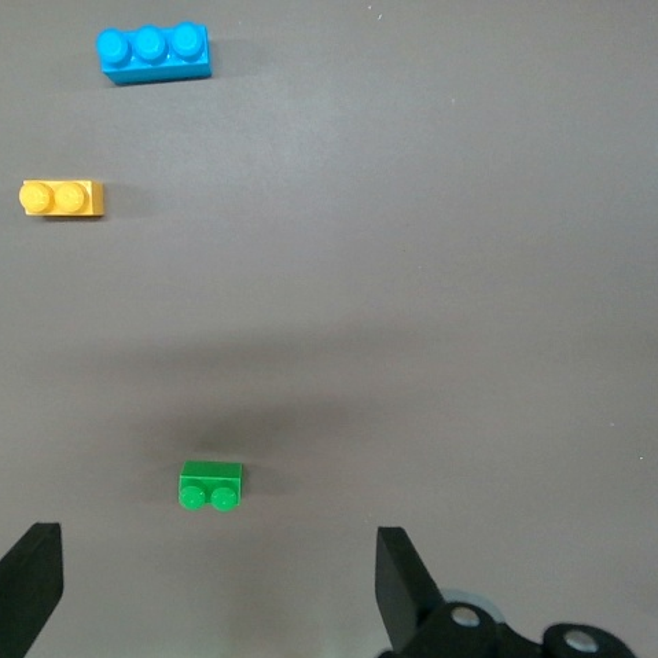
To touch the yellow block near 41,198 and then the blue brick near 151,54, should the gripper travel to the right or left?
Right
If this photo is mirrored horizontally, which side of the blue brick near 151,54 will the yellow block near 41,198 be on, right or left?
Right
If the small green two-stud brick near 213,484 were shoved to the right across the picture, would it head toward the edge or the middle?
The middle
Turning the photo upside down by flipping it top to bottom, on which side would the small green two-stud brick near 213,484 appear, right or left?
Left
